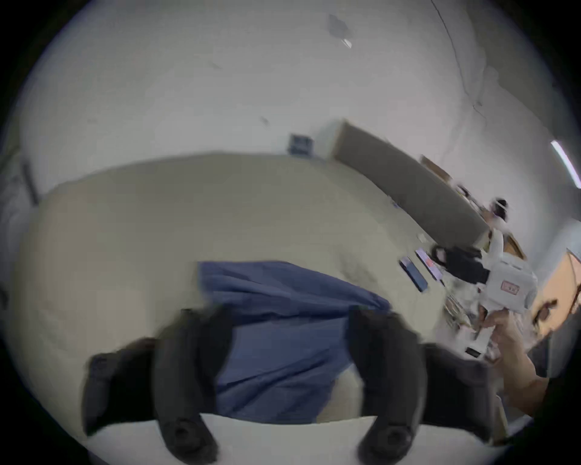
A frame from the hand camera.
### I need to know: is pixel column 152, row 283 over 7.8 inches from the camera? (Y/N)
Y

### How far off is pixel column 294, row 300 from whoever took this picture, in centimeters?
Approx. 32.7 centimeters

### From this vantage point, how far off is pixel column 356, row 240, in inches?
Approx. 22.3 inches

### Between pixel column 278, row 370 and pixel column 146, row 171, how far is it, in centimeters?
Approx. 86.7 centimeters

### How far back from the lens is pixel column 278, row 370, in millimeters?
Approx. 228 millimeters

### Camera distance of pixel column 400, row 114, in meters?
Approx. 1.359 meters

